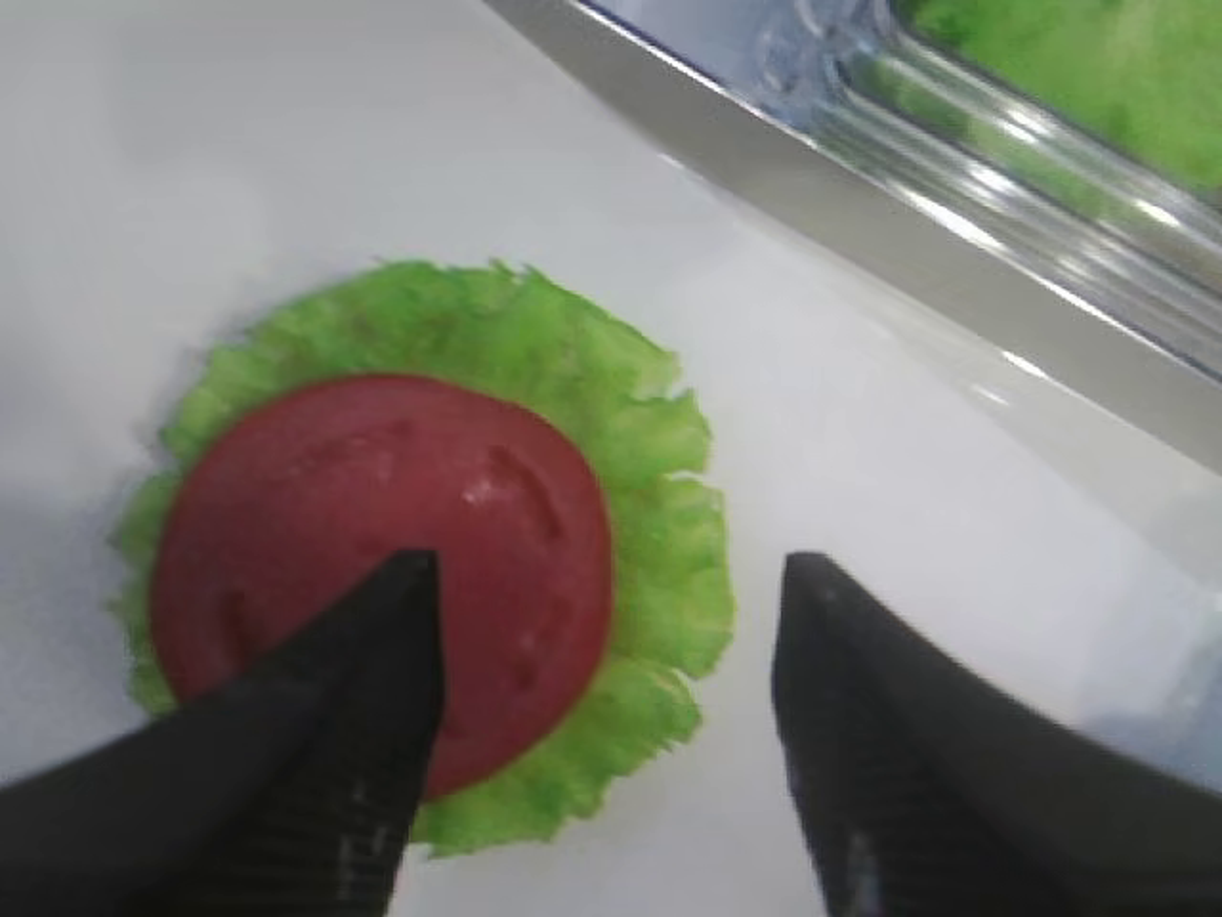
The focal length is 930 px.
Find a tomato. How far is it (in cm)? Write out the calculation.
Pixel: (365, 535)
Opposite edges: (182, 488), (600, 651)
Size in pixels = sqrt((600 - 182)^2 + (651 - 488)^2) = 449 px
True size ≈ 8.4 cm
Depth = focal length * true size / size in pixels = 930 * 8.4 / 449 = 17.4 cm
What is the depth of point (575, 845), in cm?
20.7
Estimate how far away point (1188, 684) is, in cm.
22.5
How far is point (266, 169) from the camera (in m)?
0.200
